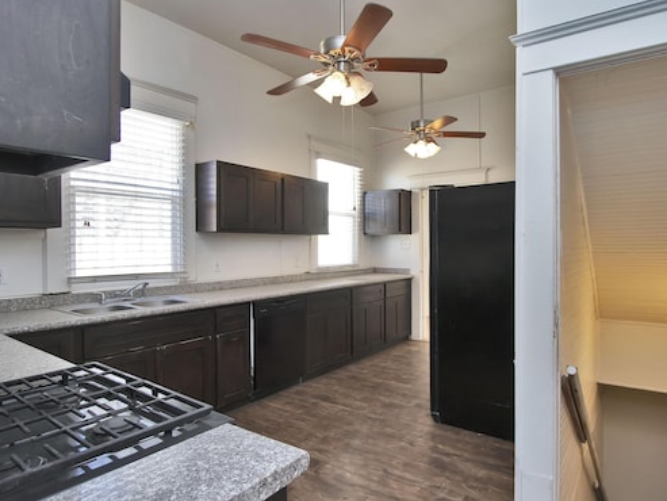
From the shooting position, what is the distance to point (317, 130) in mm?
5377

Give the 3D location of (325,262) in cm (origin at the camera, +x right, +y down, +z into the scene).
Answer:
(-10, 16, 556)

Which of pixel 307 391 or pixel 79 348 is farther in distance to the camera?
pixel 307 391

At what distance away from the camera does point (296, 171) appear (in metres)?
5.07

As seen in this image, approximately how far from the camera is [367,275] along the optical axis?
592 cm

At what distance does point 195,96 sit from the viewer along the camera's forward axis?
13.0ft

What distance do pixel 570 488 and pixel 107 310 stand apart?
3300 millimetres

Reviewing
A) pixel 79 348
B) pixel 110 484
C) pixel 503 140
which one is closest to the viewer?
pixel 110 484

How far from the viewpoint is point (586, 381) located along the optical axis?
2886 millimetres

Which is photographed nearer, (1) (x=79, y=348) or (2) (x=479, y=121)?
(1) (x=79, y=348)

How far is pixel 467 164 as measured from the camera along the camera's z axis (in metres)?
5.50

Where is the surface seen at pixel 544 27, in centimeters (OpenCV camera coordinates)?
(97, -102, 183)

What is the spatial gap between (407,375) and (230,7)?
3.85 metres

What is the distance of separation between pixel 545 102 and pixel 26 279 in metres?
3.44

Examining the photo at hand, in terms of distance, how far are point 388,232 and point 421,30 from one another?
9.14ft

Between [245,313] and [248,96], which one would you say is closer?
[245,313]

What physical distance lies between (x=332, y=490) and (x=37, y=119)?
2411 millimetres

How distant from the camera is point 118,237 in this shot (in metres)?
3.50

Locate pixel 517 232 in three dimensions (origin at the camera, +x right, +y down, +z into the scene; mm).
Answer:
(906, -90, 1961)

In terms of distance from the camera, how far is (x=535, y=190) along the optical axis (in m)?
1.90

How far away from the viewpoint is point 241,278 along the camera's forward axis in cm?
438

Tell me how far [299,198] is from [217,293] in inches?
56.2

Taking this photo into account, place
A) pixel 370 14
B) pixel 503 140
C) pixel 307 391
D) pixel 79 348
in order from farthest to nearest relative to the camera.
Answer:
pixel 503 140 → pixel 307 391 → pixel 79 348 → pixel 370 14
